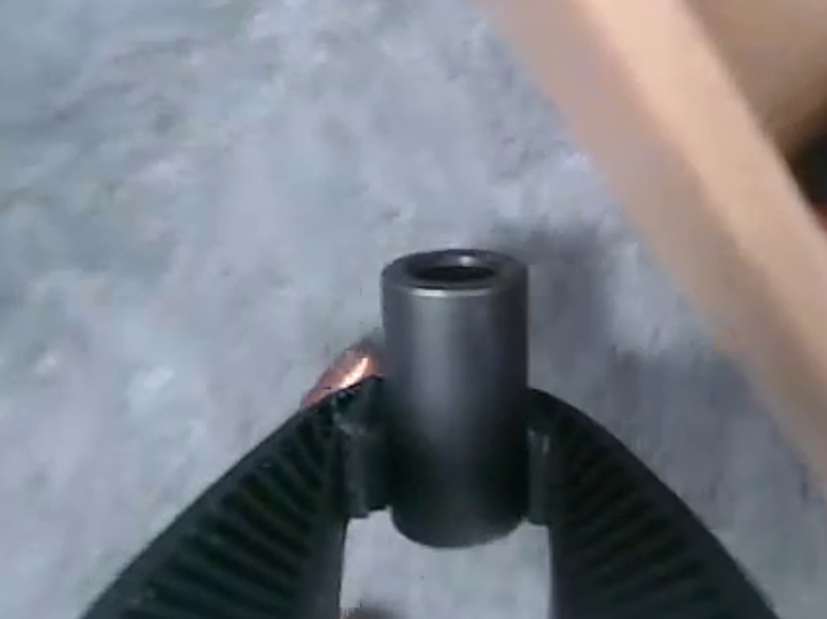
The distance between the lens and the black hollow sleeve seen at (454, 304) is one hundred two millimetres.
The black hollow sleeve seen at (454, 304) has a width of eighteen millimetres.
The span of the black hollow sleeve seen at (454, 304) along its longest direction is thirty-nine millimetres.
